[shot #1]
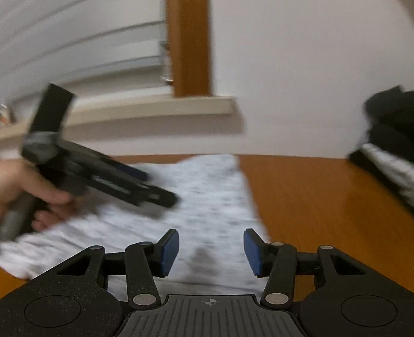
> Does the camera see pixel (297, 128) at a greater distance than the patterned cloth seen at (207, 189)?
yes
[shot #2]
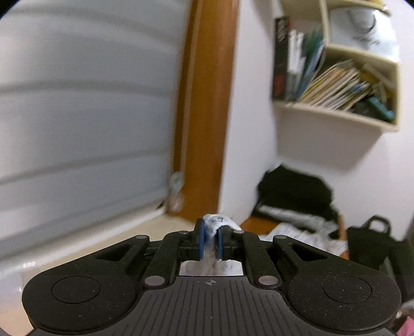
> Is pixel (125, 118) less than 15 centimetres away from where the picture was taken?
no
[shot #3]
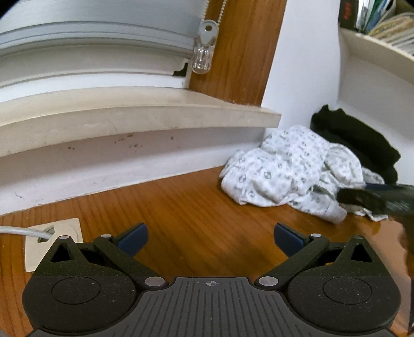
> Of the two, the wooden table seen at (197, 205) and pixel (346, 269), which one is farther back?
the wooden table seen at (197, 205)
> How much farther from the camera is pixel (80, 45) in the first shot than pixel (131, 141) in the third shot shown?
22.9 centimetres
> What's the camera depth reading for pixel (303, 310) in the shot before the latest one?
4.4 centimetres
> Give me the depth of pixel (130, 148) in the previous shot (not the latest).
34.7 centimetres
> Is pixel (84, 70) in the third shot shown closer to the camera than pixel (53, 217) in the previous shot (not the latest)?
yes
